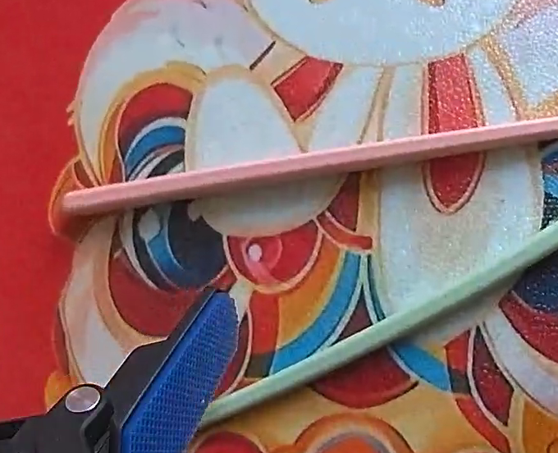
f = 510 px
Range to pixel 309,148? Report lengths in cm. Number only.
14.3
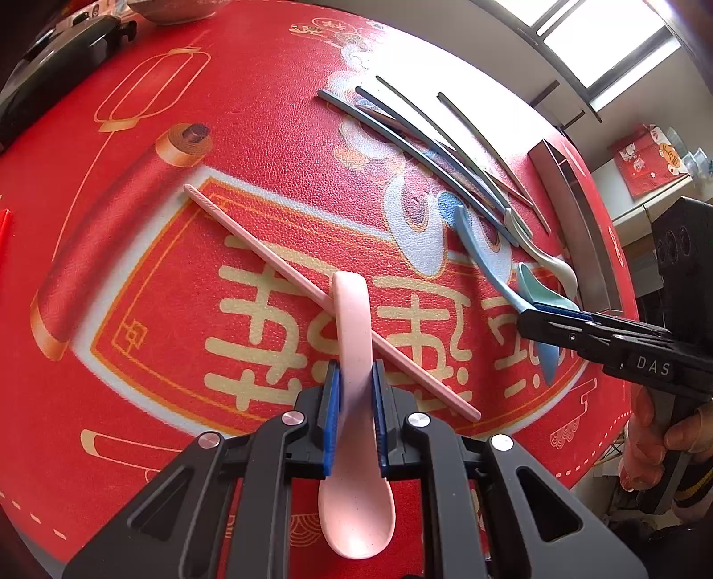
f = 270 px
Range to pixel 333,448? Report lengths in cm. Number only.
7.5
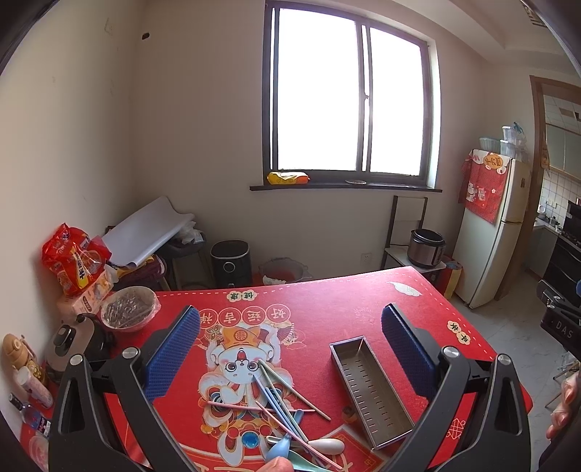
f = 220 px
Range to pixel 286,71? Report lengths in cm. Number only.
113.7
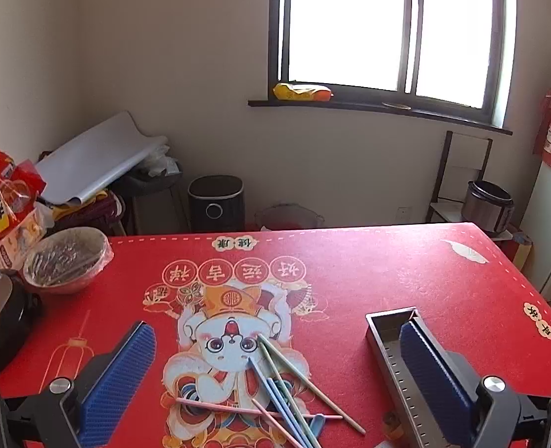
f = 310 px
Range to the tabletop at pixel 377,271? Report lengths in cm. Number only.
60.3
